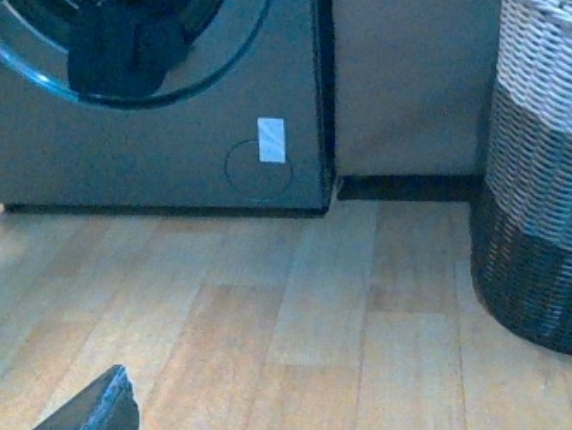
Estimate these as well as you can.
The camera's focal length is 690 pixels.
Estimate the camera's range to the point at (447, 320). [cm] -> 94.3 centimeters or so.
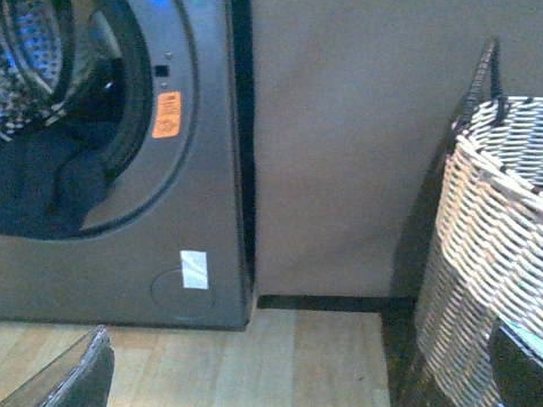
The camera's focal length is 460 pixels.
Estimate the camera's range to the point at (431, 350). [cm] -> 50.5 centimeters or so.
